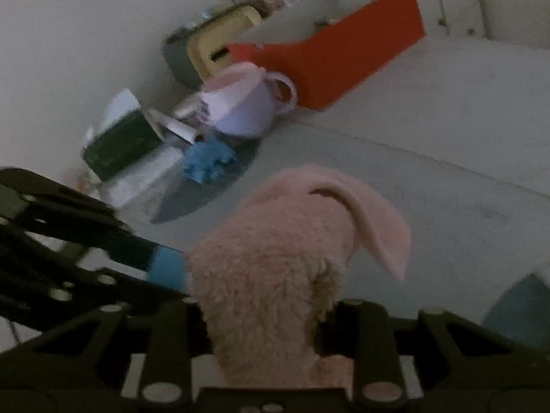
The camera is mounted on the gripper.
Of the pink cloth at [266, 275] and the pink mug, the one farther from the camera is the pink mug.
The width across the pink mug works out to 12 cm.
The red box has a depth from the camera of 49 cm.
